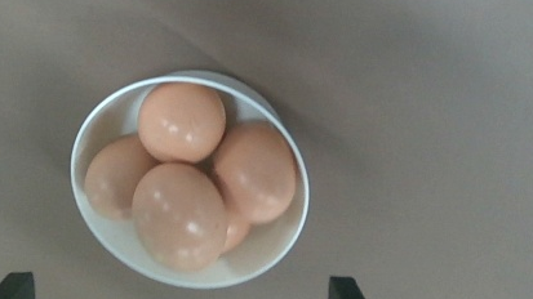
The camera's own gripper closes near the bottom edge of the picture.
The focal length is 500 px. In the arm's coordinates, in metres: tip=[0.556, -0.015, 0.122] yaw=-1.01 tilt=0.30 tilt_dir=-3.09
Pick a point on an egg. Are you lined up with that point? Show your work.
Egg: pixel (182, 119)
Spot straight below the gripper: (214, 187)
Error right in the image ≈ -0.016 m
Error up in the image ≈ 0.029 m
Image right, in the arm's axes = (cos(yaw), sin(yaw)) = (cos(-1.01), sin(-1.01)) = (0.532, -0.847)
Image up, in the arm's axes = (-sin(yaw), cos(yaw)) = (0.847, 0.532)
Move = error right × image right + error up × image up = -0.016 × (0.532, -0.847) + 0.029 × (0.847, 0.532) = (0.016, 0.029) m
Target = tip + move = (0.556, -0.015) + (0.016, 0.029) = (0.572, 0.014) m
Distance to move = √(0.016² + 0.029²) = 0.033 m
Lined up (within 0.02 m)? 0.033 ≥ 0.02, so no
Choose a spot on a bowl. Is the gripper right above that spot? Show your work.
Bowl: pixel (114, 119)
Spot straight below the gripper: (214, 187)
Error right in the image ≈ -0.056 m
Error up in the image ≈ 0.018 m
Image right, in the arm's axes = (cos(yaw), sin(yaw)) = (cos(-1.01), sin(-1.01)) = (0.532, -0.847)
Image up, in the arm's axes = (-sin(yaw), cos(yaw)) = (0.847, 0.532)
Move = error right × image right + error up × image up = -0.056 × (0.532, -0.847) + 0.018 × (0.847, 0.532) = (-0.015, 0.057) m
Target = tip + move = (0.556, -0.015) + (-0.015, 0.057) = (0.541, 0.042) m
Distance to move = √((-0.015)² + 0.057²) = 0.059 m
Lined up (within 0.02 m)? 0.059 ≥ 0.02, so no
